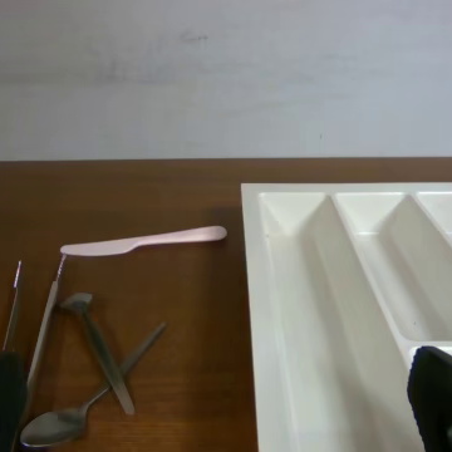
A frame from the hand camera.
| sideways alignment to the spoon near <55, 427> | left 4.1 inches |
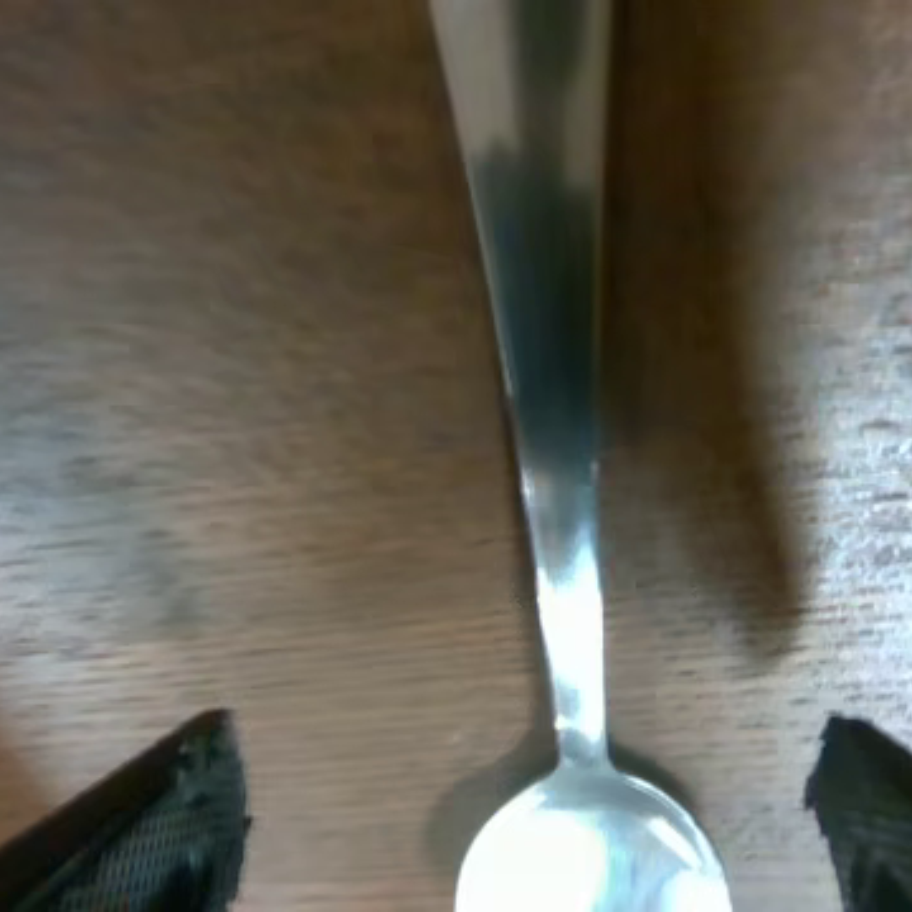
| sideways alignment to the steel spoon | right 0.4 inches |
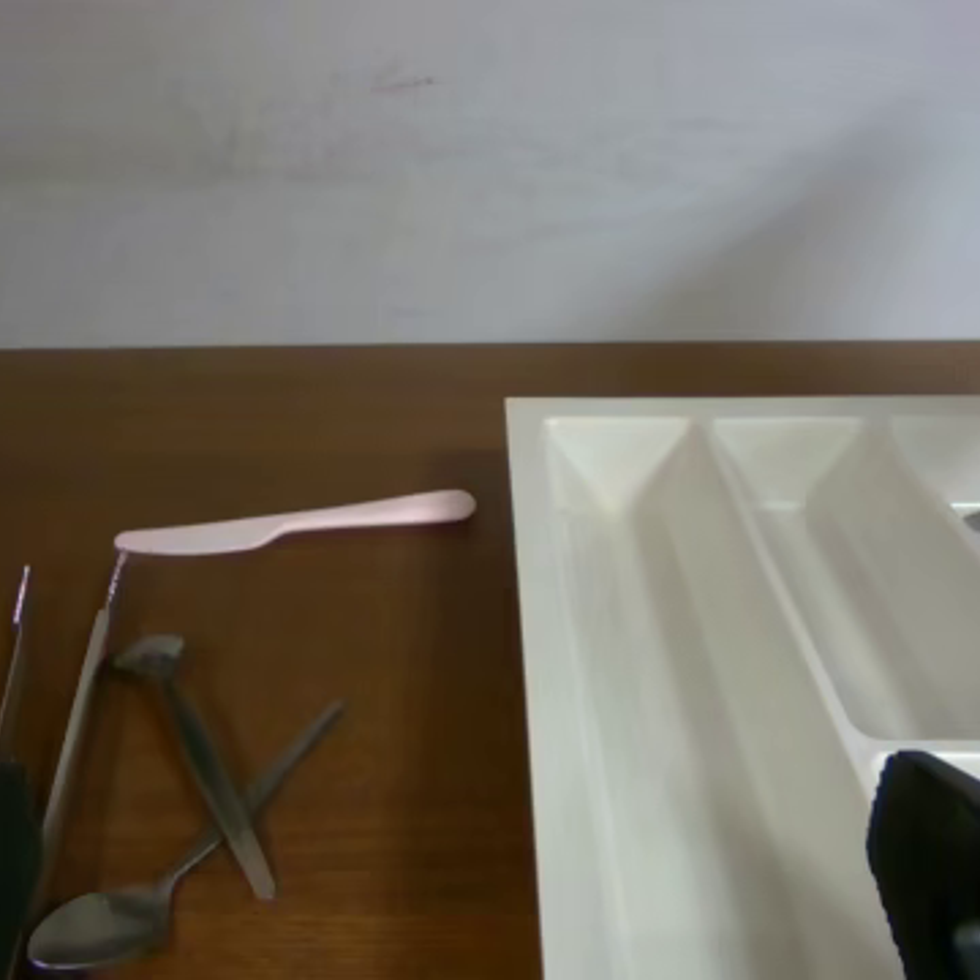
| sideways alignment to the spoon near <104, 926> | left 4.1 inches |
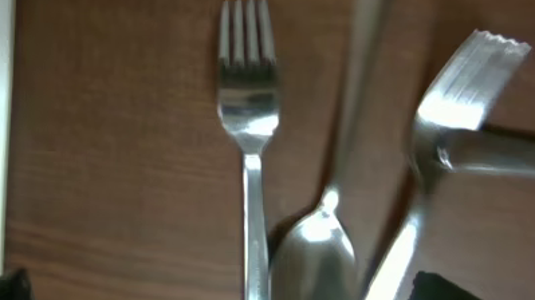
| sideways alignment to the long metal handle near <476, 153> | right 4.6 inches |
